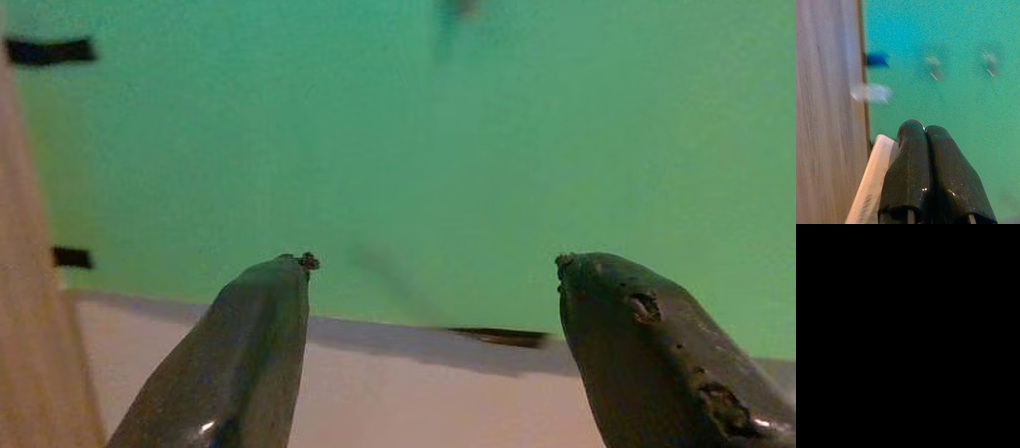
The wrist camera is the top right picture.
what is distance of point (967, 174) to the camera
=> ~6.1 cm
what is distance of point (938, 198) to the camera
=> ~5.9 cm
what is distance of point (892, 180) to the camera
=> ~6.2 cm
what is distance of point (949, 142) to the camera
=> ~7.4 cm
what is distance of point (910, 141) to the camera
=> ~7.4 cm
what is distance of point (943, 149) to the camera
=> ~6.9 cm
